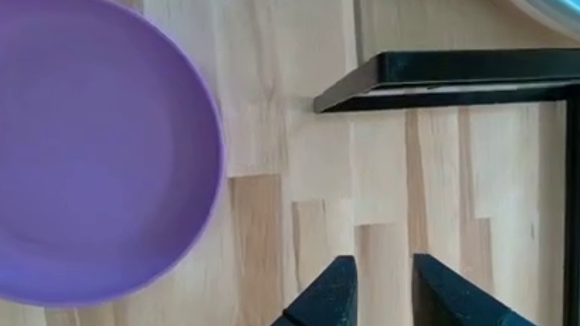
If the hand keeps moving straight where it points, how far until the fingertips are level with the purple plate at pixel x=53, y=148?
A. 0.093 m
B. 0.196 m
B

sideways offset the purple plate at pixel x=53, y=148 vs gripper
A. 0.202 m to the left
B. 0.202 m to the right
A

